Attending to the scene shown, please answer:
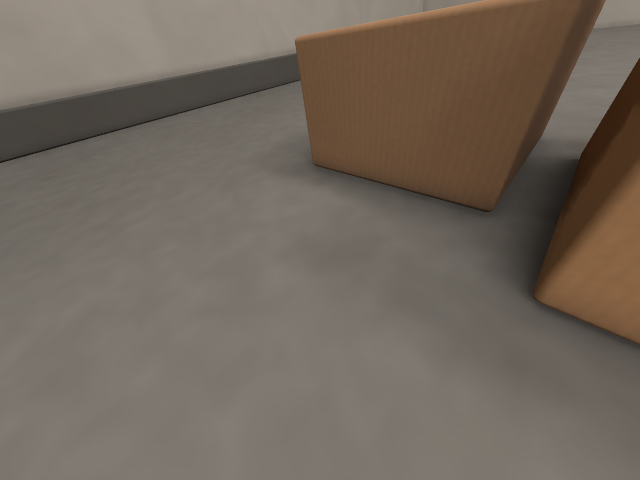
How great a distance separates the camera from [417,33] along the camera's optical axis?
0.27m

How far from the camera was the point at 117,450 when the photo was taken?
0.568ft

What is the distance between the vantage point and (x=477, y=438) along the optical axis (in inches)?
6.06

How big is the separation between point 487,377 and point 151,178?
73.8 cm

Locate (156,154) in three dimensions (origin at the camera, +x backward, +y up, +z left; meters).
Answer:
(-0.744, 0.273, 0.523)

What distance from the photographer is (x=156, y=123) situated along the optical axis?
1.15 meters

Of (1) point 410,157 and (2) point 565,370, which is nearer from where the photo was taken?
(2) point 565,370

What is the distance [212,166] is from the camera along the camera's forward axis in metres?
0.60

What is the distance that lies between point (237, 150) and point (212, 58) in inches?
43.52

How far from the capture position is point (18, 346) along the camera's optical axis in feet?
0.83

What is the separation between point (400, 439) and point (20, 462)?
282mm

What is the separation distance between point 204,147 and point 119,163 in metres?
0.26

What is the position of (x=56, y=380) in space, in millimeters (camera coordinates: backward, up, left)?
(-220, -133, 249)

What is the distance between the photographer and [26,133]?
36.91 inches

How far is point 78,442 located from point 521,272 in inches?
16.65

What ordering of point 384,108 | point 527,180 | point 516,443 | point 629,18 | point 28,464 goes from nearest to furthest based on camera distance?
point 516,443 < point 28,464 < point 384,108 < point 527,180 < point 629,18

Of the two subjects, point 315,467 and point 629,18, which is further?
point 629,18

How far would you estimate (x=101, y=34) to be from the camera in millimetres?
1021

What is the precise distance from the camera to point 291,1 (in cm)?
153.9

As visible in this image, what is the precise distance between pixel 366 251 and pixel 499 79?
0.23 meters

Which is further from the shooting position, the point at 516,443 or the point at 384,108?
the point at 384,108

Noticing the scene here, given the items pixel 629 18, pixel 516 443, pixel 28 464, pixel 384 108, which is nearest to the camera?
pixel 516 443

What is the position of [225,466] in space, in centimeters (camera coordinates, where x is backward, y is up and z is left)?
(-15.9, -15.5, 6.5)
